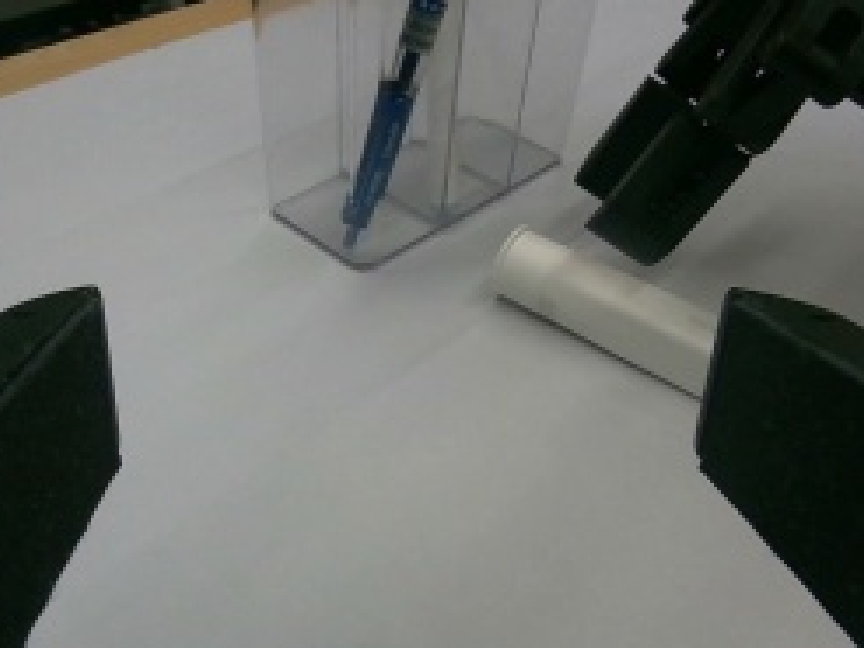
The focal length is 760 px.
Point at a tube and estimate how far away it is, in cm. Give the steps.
Pixel: (606, 306)
Edges: (591, 340), (624, 270)
Size in pixels = sqrt((624 - 591)**2 + (340 - 270)**2) = 77 px
True size ~ 2.5 cm
Depth = focal length * true size / size in pixels = 760 * 2.5 / 77 = 24.7 cm
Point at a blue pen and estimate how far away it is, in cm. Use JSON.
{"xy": [393, 103], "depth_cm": 24.7}
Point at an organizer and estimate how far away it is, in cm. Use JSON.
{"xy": [540, 50], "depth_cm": 28.5}
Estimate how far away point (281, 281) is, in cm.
28.4
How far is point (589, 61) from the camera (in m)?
0.423
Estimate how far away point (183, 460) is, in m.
0.223
